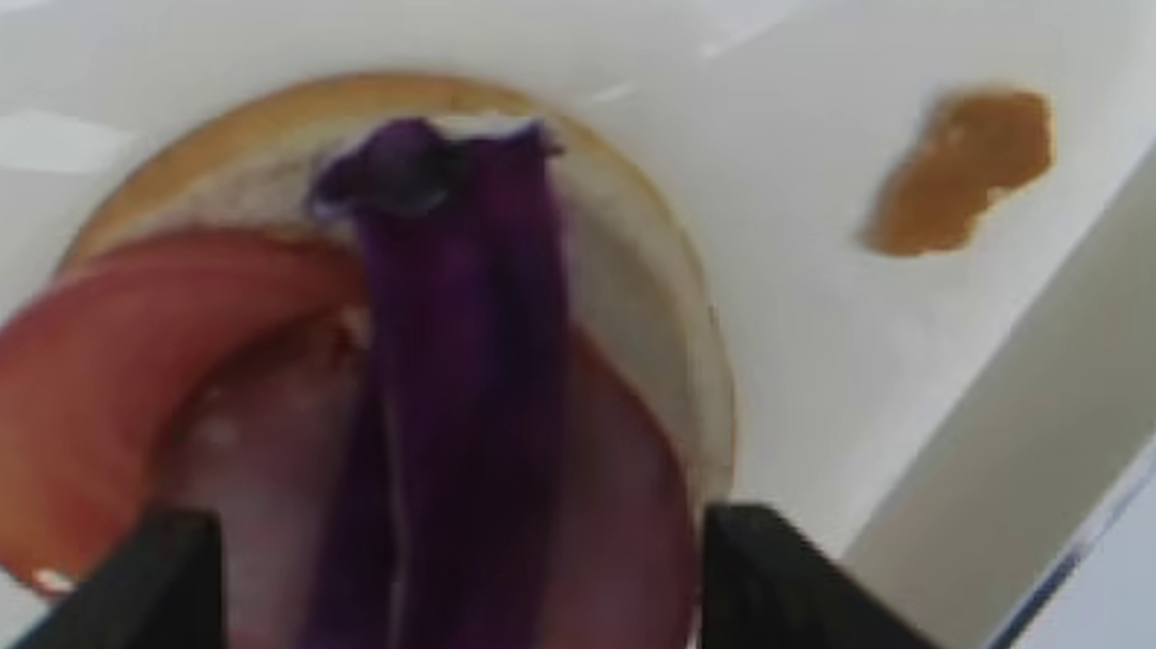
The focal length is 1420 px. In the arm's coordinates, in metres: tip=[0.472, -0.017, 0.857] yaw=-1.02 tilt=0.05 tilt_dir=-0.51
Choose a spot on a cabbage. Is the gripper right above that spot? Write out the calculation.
Cabbage: pixel (438, 522)
Where the gripper would land: (453, 492)
Error right in the image ≈ -0.002 m
Error up in the image ≈ -0.003 m
Image right, in the arm's axes = (cos(yaw), sin(yaw)) = (cos(-1.02), sin(-1.02)) = (0.523, -0.852)
Image up, in the arm's axes = (-sin(yaw), cos(yaw)) = (0.852, 0.523)
Move = error right * image right + error up * image up = -0.002 * (0.523, -0.852) + (-0.003) * (0.852, 0.523) = (-0.004, 0.000) m
Goal = tip + move = (0.472, -0.017) + (-0.004, 0.000) = (0.468, -0.017) m
Length of the move = sqrt((-0.004)^2 + 0.000^2) = 0.004 m
Lined up (within 0.02 m)? 0.004 < 0.02, so yes
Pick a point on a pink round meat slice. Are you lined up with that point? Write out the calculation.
Pink round meat slice: pixel (615, 557)
Where the gripper would land: (453, 492)
Error right in the image ≈ 0.019 m
Error up in the image ≈ -0.015 m
Image right, in the arm's axes = (cos(yaw), sin(yaw)) = (cos(-1.02), sin(-1.02)) = (0.523, -0.852)
Image up, in the arm's axes = (-sin(yaw), cos(yaw)) = (0.852, 0.523)
Move = error right * image right + error up * image up = 0.019 * (0.523, -0.852) + (-0.015) * (0.852, 0.523) = (-0.003, -0.024) m
Goal = tip + move = (0.472, -0.017) + (-0.003, -0.024) = (0.469, -0.041) m
Length of the move = sqrt((-0.003)^2 + (-0.024)^2) = 0.024 m
Lined up (within 0.02 m)? 0.024 >= 0.02, so no
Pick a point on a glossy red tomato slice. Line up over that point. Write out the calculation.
Glossy red tomato slice: pixel (88, 423)
Where the gripper would land: (453, 492)
Error right in the image ≈ -0.040 m
Error up in the image ≈ -0.002 m
Image right, in the arm's axes = (cos(yaw), sin(yaw)) = (cos(-1.02), sin(-1.02)) = (0.523, -0.852)
Image up, in the arm's axes = (-sin(yaw), cos(yaw)) = (0.852, 0.523)
Move = error right * image right + error up * image up = -0.040 * (0.523, -0.852) + (-0.002) * (0.852, 0.523) = (-0.023, 0.033) m
Goal = tip + move = (0.472, -0.017) + (-0.023, 0.033) = (0.449, 0.016) m
Length of the move = sqrt((-0.023)^2 + 0.033^2) = 0.040 m
Already lined up (within 0.02 m)? 0.040 >= 0.02, so no
